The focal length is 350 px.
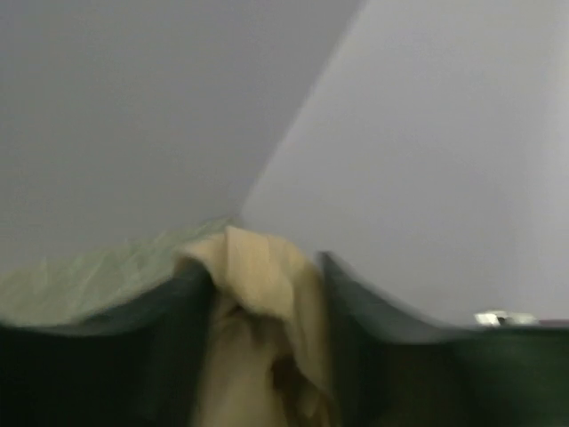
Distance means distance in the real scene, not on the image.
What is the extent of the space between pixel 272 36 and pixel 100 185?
0.382 m

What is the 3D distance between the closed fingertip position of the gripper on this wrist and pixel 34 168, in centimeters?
46.6

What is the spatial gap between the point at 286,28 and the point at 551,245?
1.970 ft

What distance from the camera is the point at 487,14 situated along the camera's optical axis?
0.602 meters

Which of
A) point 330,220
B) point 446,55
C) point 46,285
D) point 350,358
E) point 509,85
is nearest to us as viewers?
point 350,358

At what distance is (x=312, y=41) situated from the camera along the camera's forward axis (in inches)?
26.42

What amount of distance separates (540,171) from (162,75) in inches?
25.27

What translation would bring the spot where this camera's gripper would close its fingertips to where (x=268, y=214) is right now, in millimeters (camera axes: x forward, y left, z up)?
(802, 35, 20)

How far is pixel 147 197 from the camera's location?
2.205 ft

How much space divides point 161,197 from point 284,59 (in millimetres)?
360

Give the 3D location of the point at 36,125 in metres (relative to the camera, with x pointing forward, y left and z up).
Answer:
(0.427, 0.307, 0.112)

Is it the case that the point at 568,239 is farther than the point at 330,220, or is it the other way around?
the point at 330,220

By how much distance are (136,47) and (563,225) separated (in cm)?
72.6

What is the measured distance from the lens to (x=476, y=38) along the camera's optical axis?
0.615 metres

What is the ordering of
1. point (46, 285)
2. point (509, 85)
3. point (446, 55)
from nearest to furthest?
point (46, 285) → point (509, 85) → point (446, 55)

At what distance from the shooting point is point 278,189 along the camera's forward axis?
91.6cm

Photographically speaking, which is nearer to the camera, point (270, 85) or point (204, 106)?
point (204, 106)

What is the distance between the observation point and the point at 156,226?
76.8cm

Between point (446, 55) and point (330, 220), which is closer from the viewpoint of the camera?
point (446, 55)

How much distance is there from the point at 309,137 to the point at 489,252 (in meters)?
0.456

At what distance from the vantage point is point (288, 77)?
704 mm

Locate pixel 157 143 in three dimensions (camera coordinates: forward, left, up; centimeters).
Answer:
(58.9, 21.3, 12.2)

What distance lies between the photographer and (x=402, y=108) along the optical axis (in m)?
0.708

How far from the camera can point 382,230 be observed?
2.541ft

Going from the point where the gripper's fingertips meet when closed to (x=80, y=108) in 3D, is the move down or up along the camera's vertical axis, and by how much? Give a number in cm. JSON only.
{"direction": "up", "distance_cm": 15.7}

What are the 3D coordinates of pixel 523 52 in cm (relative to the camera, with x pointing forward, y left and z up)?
(58.5, -40.8, 27.8)

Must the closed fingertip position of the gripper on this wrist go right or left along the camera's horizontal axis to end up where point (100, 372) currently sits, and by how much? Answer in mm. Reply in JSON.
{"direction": "left", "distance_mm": 24}
